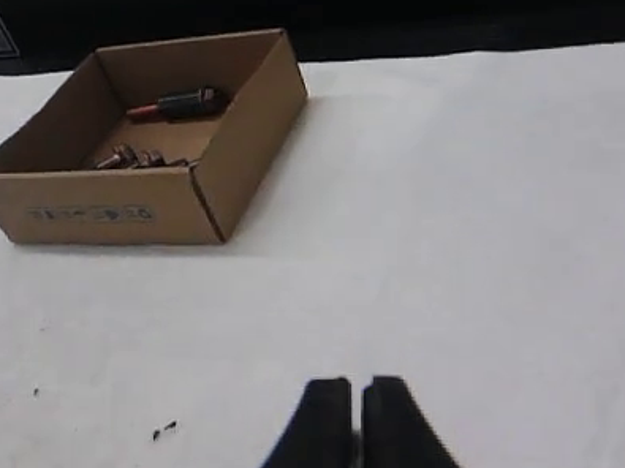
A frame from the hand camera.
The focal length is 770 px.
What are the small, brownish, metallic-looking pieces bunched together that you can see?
Metal bolts or similar fasteners
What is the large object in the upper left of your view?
An open cardboard box
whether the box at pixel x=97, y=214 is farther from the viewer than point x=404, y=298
Yes.
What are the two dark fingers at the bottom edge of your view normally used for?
They are used for gripping and picking up objects.
